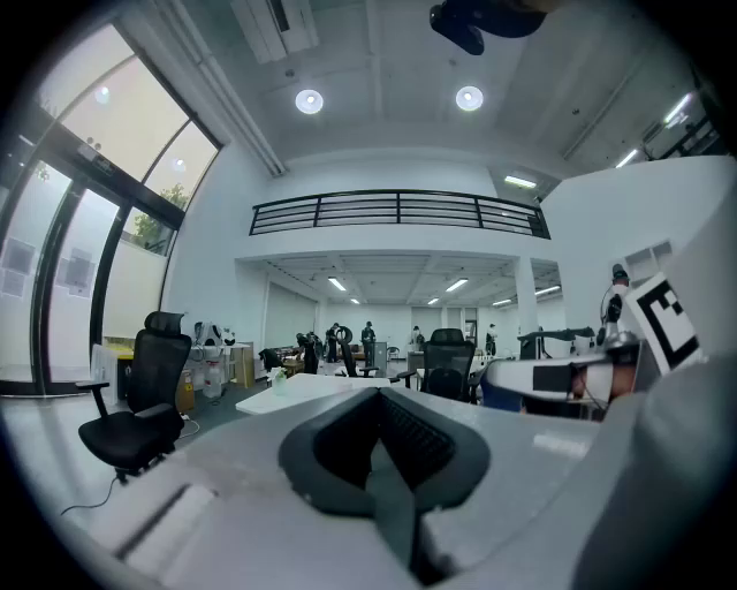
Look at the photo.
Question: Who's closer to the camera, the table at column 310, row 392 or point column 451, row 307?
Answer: The table at column 310, row 392 is the nearer one.

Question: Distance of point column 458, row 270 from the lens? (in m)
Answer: It's 3.785 metres away.

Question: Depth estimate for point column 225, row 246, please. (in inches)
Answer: Roughly 101.4 inches from the viewpoint.

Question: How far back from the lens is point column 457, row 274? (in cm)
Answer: About 394.9 centimetres from the camera.

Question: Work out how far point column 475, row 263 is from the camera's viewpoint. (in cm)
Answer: It's roughly 331.2 centimetres from the lens.

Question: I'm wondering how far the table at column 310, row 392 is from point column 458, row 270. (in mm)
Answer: Best guess: 3927 millimetres.

